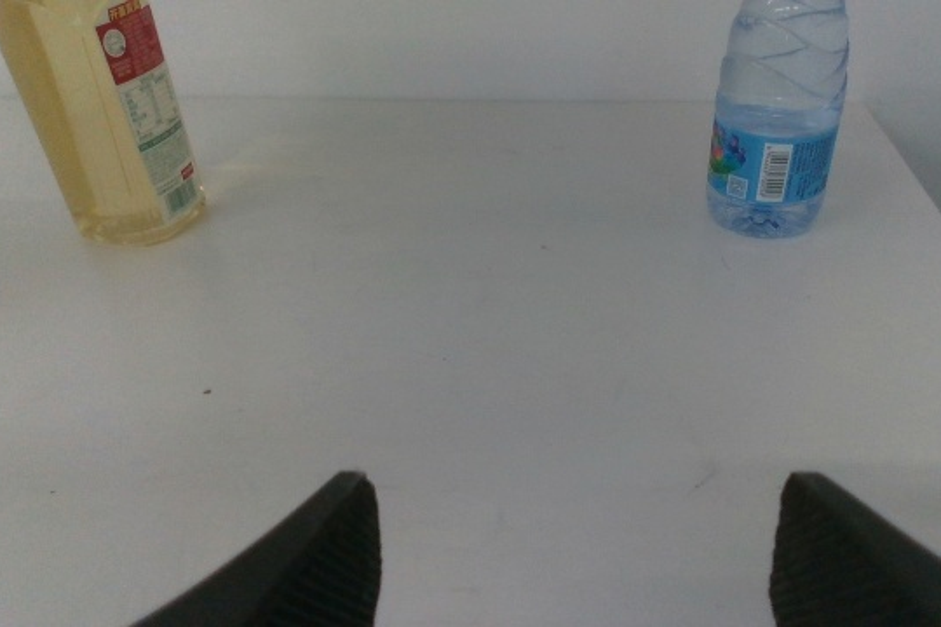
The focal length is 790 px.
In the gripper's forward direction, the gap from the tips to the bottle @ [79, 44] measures 30 cm.
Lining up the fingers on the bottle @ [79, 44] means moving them 23 cm to the left and 6 cm up.
